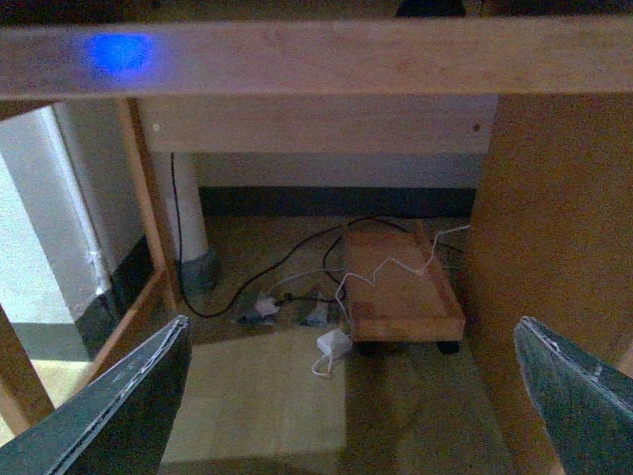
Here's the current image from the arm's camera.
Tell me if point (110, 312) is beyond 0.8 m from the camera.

Yes.

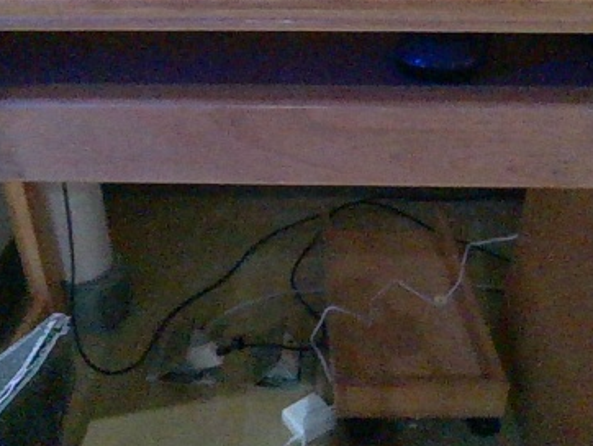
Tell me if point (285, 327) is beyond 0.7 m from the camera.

Yes.

